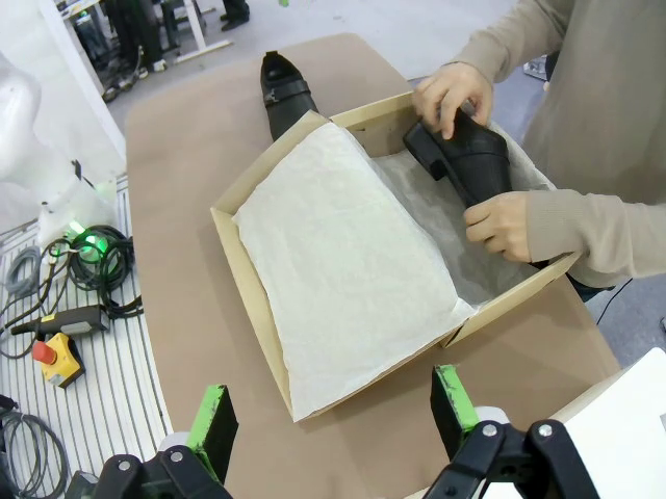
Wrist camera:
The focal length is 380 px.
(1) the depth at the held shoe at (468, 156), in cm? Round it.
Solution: Its depth is about 45 cm.
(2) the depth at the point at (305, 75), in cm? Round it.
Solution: Its depth is about 76 cm.
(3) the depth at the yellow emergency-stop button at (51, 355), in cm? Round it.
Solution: Its depth is about 54 cm.
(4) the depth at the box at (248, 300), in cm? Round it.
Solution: Its depth is about 47 cm.
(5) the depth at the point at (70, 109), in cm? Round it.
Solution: Its depth is about 126 cm.
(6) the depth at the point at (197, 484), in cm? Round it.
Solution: Its depth is about 8 cm.
